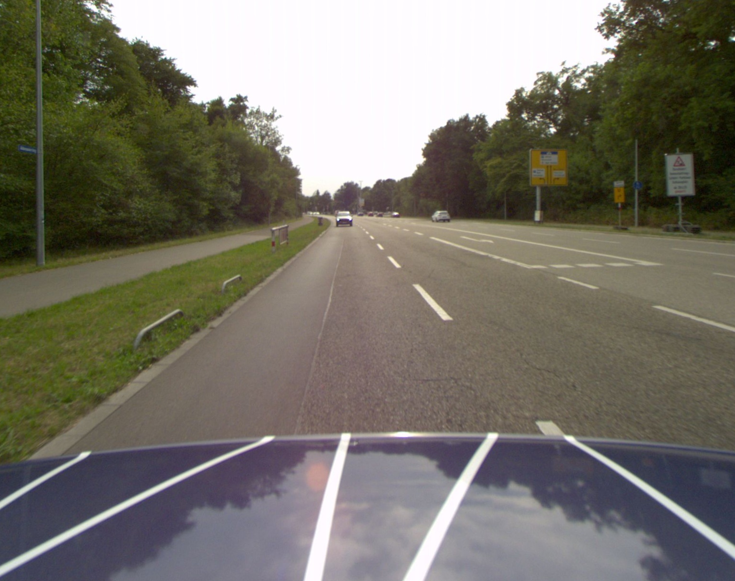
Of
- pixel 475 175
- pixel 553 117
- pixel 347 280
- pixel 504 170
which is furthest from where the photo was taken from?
pixel 475 175

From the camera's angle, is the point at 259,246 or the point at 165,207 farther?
the point at 259,246

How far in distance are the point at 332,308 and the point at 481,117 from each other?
78410 millimetres

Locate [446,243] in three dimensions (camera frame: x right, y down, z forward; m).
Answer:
(3.75, -2.31, 20.93)

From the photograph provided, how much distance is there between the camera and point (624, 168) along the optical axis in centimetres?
3473

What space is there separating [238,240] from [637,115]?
2632 centimetres

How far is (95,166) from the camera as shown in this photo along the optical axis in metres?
14.4

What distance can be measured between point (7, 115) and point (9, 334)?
7670mm

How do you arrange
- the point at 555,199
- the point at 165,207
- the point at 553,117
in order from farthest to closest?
the point at 553,117 > the point at 555,199 > the point at 165,207

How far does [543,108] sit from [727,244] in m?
43.0

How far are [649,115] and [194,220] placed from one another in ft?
99.9

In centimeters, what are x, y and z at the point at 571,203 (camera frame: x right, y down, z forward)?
(1886, -817, 4042)

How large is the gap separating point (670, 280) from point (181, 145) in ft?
70.7

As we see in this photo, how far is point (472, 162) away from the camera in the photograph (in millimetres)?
69516

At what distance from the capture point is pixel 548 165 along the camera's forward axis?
36401mm

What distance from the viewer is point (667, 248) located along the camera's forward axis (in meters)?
16.6

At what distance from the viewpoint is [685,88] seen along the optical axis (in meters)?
23.1

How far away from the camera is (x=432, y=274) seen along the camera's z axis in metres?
11.5

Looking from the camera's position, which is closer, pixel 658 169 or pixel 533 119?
pixel 658 169

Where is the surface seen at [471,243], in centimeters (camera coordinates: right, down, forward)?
(490, -231, 2086)

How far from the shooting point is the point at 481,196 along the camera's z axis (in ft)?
234

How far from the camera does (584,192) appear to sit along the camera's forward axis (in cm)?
3860

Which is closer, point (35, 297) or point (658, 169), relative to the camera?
point (35, 297)
